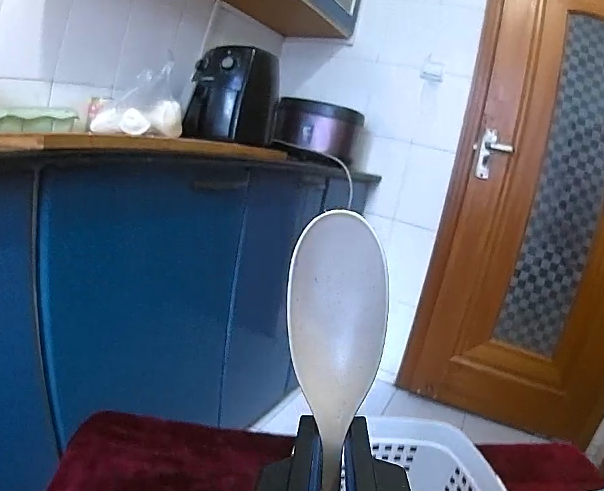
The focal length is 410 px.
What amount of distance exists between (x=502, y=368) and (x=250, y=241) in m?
1.060

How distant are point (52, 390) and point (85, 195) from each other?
0.938ft

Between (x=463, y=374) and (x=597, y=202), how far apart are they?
82.1 centimetres

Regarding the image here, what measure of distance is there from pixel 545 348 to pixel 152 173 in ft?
4.579

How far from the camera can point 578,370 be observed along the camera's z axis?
1.223 meters

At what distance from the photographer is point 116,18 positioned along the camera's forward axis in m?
0.929

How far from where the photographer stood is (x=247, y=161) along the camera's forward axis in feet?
2.615

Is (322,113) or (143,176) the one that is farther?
(322,113)

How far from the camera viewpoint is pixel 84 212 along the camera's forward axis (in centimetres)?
51.1

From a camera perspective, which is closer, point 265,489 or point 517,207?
point 265,489

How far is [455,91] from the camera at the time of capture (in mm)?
1361

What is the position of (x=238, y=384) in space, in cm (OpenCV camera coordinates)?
(-17.2, 36.1, 103.3)

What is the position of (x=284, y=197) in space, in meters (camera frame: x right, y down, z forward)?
(-0.044, -0.118, 1.002)

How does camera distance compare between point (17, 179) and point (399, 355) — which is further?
point (399, 355)

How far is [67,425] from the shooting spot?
21.01 inches

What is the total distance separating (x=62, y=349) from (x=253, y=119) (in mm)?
762

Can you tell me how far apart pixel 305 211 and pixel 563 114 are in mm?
956

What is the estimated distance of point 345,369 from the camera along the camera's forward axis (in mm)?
120

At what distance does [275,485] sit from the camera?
0.272 feet

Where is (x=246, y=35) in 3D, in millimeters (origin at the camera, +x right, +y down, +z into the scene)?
(-220, -804, 1415)

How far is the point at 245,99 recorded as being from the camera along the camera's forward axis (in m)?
1.028

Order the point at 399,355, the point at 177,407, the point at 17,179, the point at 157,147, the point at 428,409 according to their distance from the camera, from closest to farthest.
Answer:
the point at 17,179, the point at 157,147, the point at 177,407, the point at 428,409, the point at 399,355

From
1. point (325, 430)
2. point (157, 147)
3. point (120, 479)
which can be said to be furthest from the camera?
point (157, 147)
